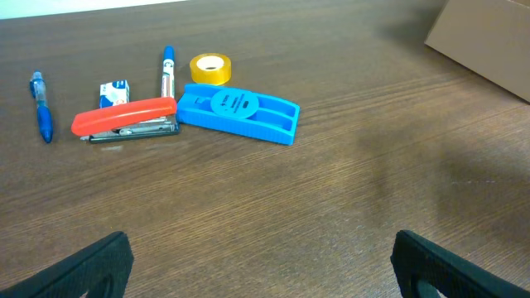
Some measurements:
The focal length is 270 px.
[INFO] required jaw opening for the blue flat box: 0.051 m
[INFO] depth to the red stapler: 0.269 m
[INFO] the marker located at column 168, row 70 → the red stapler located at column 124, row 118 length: 0.113 m
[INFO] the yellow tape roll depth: 0.356 m
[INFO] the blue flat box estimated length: 0.133 m
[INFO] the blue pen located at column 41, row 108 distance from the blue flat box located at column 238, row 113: 0.224 m
